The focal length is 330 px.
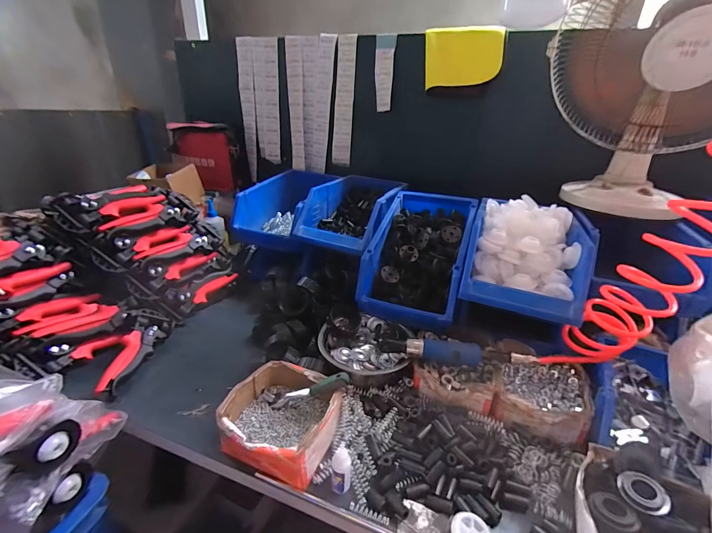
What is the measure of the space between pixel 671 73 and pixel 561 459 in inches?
27.41

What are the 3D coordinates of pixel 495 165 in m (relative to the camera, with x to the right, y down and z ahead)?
(0.450, -0.327, 1.078)

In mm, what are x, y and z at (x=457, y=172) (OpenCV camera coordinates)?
(343, -317, 1126)

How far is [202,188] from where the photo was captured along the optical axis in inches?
45.83

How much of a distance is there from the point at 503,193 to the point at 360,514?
39.64 inches

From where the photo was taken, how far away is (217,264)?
2.978 feet

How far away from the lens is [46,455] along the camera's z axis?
45.3 cm

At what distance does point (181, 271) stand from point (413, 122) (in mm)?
798

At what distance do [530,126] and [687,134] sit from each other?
348 millimetres

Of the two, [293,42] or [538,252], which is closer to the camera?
[538,252]

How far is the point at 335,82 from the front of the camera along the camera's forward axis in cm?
106.4

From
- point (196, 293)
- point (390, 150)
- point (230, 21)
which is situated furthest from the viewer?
point (230, 21)

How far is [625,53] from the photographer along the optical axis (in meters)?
0.652

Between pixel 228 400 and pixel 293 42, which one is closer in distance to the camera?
pixel 228 400

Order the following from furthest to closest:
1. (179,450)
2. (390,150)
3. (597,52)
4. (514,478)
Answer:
(390,150)
(597,52)
(179,450)
(514,478)

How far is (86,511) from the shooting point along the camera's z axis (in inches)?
19.53

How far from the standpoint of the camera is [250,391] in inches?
21.63

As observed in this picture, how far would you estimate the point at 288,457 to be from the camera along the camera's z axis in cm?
42.8

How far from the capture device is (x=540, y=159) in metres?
1.004

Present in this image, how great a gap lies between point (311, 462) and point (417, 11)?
1944 millimetres

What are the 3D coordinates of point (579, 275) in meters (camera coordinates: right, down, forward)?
(0.385, 0.015, 0.576)

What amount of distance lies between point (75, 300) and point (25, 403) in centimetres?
33.5

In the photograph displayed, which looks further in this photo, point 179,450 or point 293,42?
point 293,42
